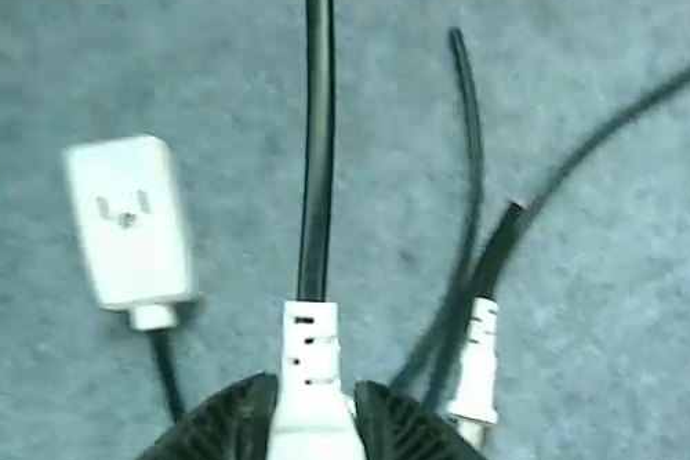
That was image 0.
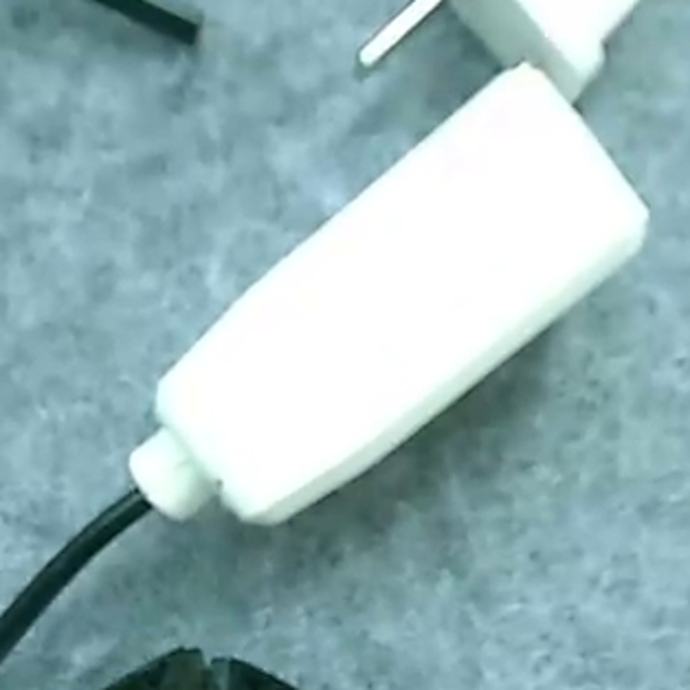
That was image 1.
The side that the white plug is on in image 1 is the right.
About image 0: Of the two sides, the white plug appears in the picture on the left.
